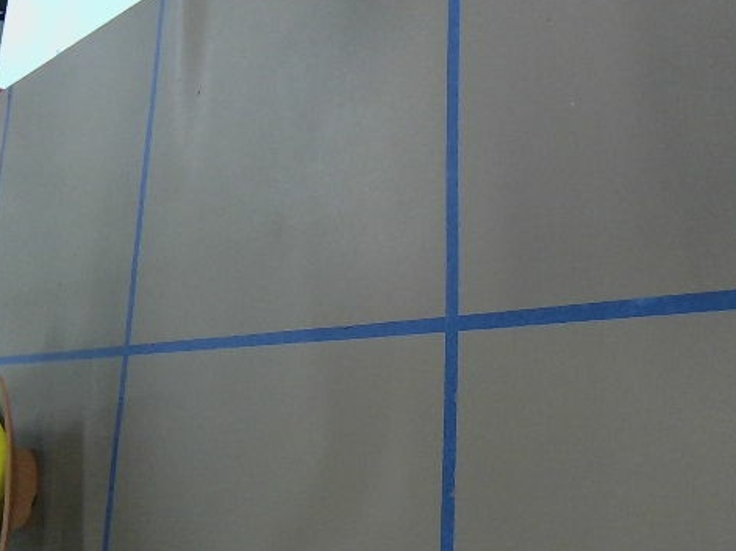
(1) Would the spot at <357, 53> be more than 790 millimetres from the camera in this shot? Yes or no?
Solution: no
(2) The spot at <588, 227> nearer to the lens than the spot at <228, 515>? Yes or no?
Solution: yes
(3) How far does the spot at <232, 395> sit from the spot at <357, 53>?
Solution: about 294 millimetres
